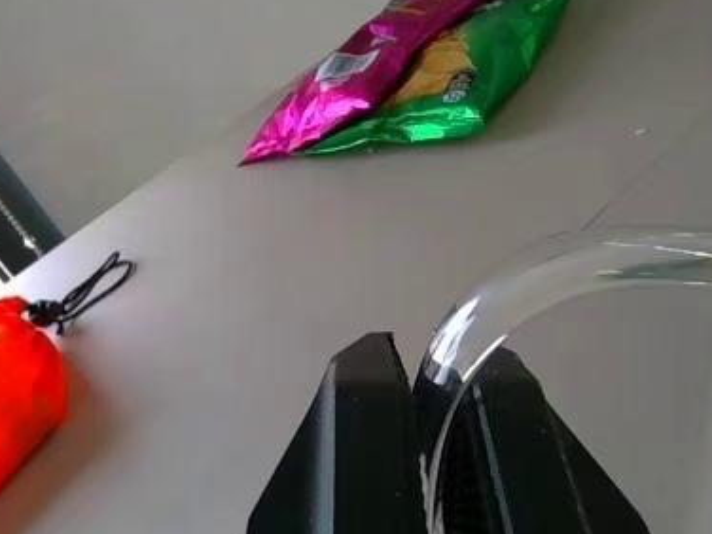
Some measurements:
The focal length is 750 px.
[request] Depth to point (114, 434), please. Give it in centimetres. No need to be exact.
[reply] 34 cm
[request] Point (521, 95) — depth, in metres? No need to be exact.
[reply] 0.43 m
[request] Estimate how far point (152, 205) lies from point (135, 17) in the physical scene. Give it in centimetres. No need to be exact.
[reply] 27 cm
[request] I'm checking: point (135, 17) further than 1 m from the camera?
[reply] No
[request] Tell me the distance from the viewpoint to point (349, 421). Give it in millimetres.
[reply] 70 mm
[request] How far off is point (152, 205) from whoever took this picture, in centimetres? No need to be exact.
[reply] 60 cm
